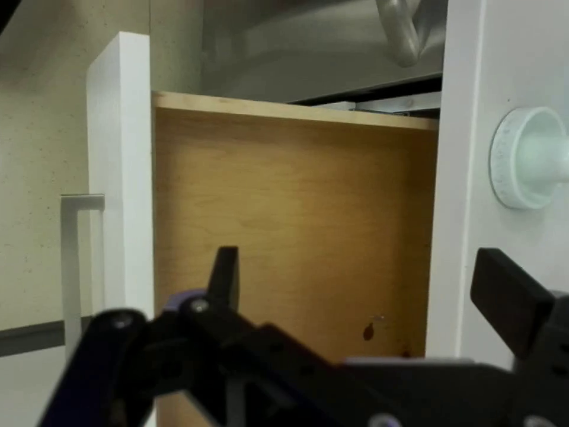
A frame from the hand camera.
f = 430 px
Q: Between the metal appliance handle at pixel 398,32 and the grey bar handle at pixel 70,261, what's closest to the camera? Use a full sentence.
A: Of the metal appliance handle at pixel 398,32 and the grey bar handle at pixel 70,261, the shallower in depth is the grey bar handle.
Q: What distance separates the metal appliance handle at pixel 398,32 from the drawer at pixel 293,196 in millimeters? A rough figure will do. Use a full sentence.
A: Taking depth into account, the metal appliance handle at pixel 398,32 and the drawer at pixel 293,196 are 214 mm apart.
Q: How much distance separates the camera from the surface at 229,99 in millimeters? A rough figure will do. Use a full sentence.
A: By my estimate, the surface at 229,99 is 358 mm from the camera.
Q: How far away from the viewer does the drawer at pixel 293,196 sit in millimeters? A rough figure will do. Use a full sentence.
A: Looking through the camera, the drawer at pixel 293,196 is about 524 mm away.
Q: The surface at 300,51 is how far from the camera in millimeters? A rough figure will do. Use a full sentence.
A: The distance from the camera to the surface at 300,51 is 688 mm.
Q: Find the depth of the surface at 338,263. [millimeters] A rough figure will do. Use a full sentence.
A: Along the camera's viewing axis, the surface at 338,263 is 571 mm out.
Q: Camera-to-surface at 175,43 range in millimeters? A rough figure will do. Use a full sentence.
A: The camera's distance to the surface at 175,43 comes out to 1153 mm.
